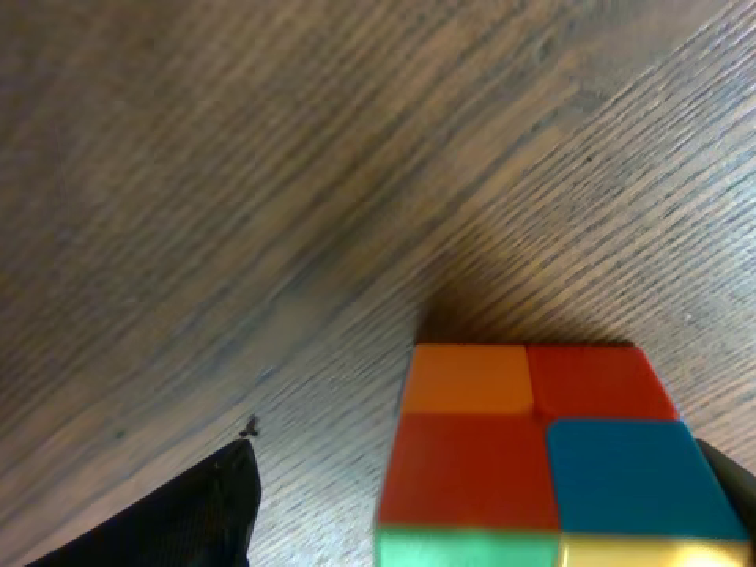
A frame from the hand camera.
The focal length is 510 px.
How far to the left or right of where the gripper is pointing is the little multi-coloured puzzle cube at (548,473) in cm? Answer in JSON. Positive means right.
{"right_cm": 1.4}

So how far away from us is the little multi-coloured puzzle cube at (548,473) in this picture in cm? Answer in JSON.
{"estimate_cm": 7.4}

